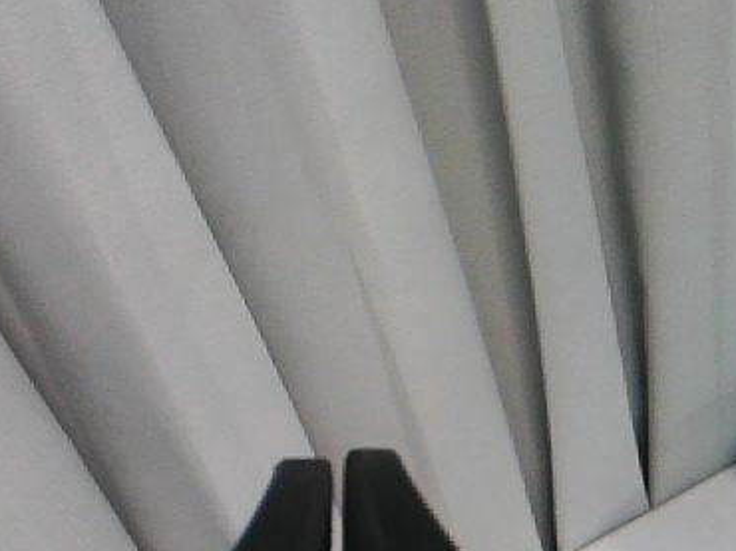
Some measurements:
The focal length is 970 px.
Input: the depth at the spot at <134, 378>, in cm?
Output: Around 47.4 centimeters.
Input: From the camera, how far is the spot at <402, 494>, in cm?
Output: Depth: 10.3 centimeters.
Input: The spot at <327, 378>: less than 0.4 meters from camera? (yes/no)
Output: No.
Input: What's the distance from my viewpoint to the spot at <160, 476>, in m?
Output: Maybe 0.526 meters.
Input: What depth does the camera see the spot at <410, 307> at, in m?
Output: Looks like 0.509 meters.
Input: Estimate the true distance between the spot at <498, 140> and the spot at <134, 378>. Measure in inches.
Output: They're about 8.7 inches apart.
